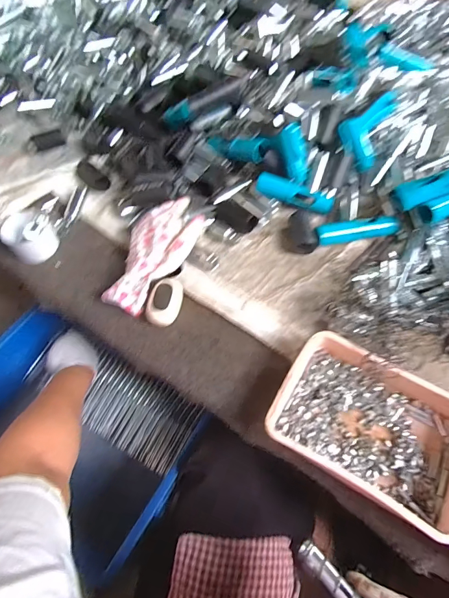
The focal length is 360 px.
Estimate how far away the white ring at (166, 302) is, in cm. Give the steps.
Edge pixels: (165, 278), (165, 327)
Actual span ≈ 6.6 cm
Apparent span = 327 − 278 = 49 px
Distance = focal length × actual span / apparent span = 360 × 6.6 / 49 = 48.5 cm
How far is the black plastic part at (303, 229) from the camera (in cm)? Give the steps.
Edge pixels: (302, 210), (302, 254)
Actual span ≈ 6.7 cm
Apparent span = 254 − 210 = 44 px
Distance = focal length × actual span / apparent span = 360 × 6.7 / 44 = 54.8 cm
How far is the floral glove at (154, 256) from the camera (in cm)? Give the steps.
Edge pixels: (189, 197), (116, 306)
Actual span ≈ 18.6 cm
Apparent span = √((189 − 116)² + (306 − 197)²) = 131 px
Distance = focal length × actual span / apparent span = 360 × 18.6 / 131 = 51.1 cm
